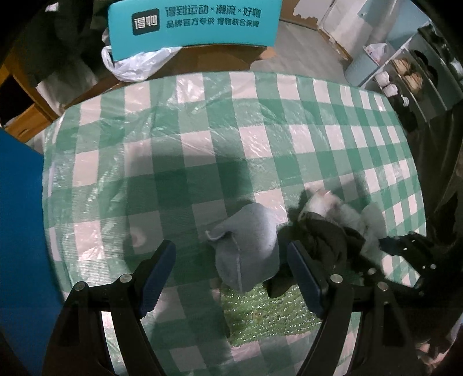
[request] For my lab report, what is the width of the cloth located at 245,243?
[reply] Approximately 5.4 centimetres
